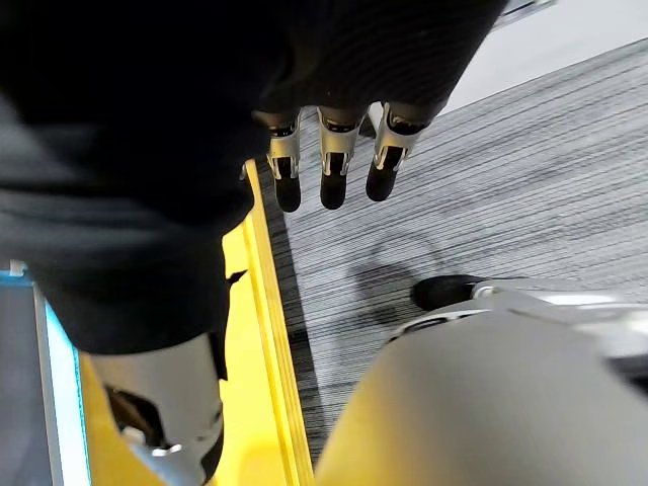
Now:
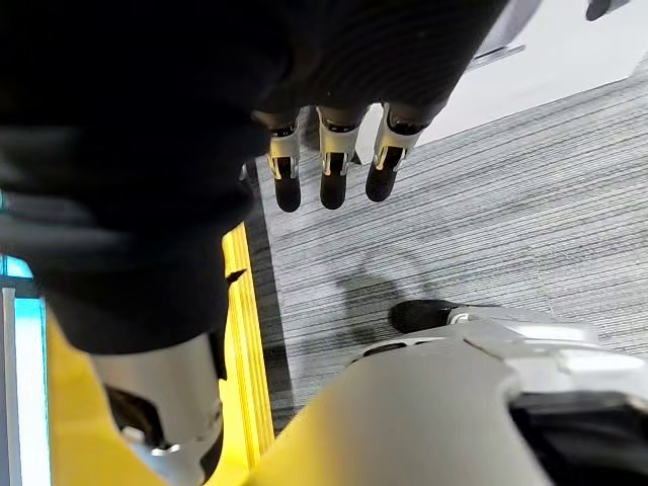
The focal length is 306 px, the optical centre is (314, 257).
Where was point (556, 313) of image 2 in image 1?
[587, 282]
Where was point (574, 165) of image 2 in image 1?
[606, 128]
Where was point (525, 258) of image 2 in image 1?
[555, 228]
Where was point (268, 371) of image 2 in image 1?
[292, 353]
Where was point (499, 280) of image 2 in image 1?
[527, 252]
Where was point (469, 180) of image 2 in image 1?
[494, 149]
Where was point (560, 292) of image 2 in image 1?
[591, 261]
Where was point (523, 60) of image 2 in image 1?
[553, 17]
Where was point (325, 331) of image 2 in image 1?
[346, 312]
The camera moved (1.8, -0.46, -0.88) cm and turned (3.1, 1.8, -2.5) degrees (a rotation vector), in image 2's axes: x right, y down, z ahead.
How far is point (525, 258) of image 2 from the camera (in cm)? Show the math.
Match in image 1: (555, 228)
Lens distortion: small
Corrected for the turn = (555, 228) rotated by (-3.1, -1.8, 2.5) degrees = (540, 255)
Disparity in x = 540 - 525 = 15 px
Pixels from centre = 540 - 314 = 226 px
Depth = (focal length * move right - pixels from centre * move ahead) / disparity = (306 * 1.8 - 226 * (-0.88)) / 15 = (550.8 - (-198.88)) / 15 = 749.68 / 15 = 50.0 cm
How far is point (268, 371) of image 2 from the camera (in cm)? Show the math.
Match in image 1: (292, 353)
Lens distortion: small
Corrected for the turn = (292, 353) rotated by (-3.1, -1.8, 2.5) degrees = (277, 371)
Disparity in x = 277 - 268 = 9 px, too small to triangulate
Estimated depth ≈ 65.5 cm
